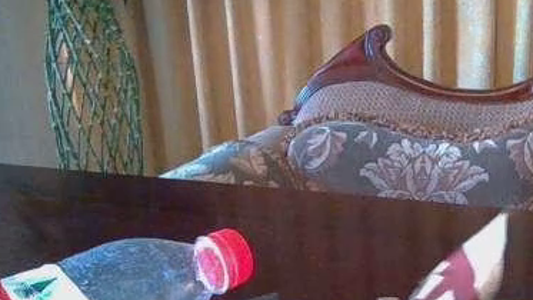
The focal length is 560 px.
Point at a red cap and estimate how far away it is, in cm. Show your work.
Location: (225, 260)
Endpoints: (196, 270), (250, 250)
Size in pixels = √((250 − 196)² + (270 − 250)²) = 58 px
True size ≈ 3.0 cm
Distance = focal length × true size ÷ size in pixels = 560 × 3.0 ÷ 58 = 29.0 cm
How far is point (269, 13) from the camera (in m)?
2.339
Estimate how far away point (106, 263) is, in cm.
25.7
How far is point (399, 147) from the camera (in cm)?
144.1
